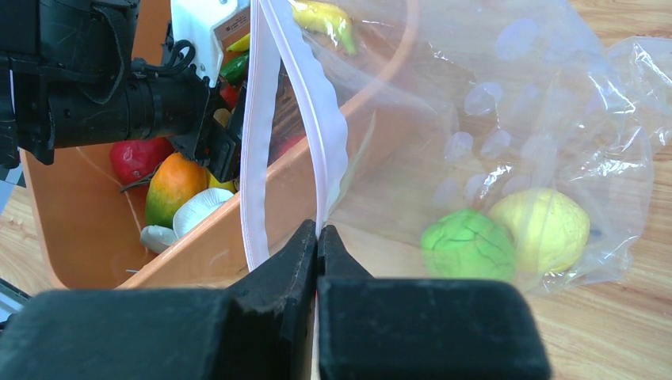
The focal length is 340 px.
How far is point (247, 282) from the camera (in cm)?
8.3
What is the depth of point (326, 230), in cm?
13.1
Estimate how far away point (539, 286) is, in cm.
29.9
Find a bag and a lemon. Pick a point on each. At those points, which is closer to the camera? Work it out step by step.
Bag: pixel (483, 124), depth ~ 34.4 cm
Lemon: pixel (544, 219), depth ~ 26.1 cm
Comparison: 26.1 < 34.4
Answer: lemon
